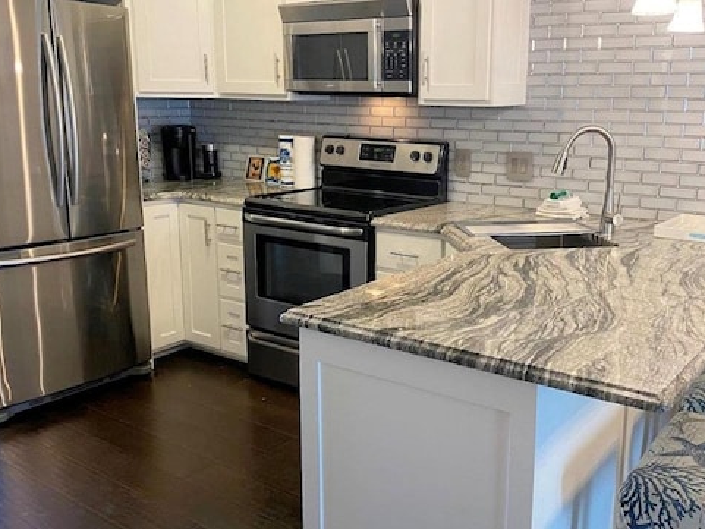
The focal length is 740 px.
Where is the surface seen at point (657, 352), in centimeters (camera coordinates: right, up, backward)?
(61, -18, -146)

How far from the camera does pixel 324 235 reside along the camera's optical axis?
328 cm

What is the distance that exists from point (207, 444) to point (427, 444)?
1688 mm

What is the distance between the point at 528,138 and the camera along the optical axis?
3.26 meters

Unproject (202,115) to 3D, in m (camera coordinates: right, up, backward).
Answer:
(-0.90, 0.90, -4.52)

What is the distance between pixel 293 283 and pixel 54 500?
1356 millimetres

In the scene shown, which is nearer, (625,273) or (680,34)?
(625,273)

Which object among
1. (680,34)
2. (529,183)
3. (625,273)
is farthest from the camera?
(529,183)

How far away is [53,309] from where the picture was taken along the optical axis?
333 centimetres

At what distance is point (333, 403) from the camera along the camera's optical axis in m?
1.75

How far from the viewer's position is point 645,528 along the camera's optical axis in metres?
1.49

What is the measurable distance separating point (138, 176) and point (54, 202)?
46cm

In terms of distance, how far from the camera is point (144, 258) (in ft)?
12.2

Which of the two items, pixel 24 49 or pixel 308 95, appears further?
pixel 308 95

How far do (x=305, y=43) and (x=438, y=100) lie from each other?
764mm

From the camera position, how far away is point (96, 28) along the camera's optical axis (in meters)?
3.30

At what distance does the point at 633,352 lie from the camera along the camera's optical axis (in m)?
1.46

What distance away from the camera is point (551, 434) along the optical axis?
149 cm

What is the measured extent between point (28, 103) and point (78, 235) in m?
0.60

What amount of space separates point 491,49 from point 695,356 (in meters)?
1.87

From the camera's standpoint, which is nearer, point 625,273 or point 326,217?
point 625,273

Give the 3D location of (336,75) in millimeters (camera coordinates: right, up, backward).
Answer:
(-74, 877, -3454)

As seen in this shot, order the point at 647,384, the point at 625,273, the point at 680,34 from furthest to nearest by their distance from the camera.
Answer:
the point at 680,34, the point at 625,273, the point at 647,384
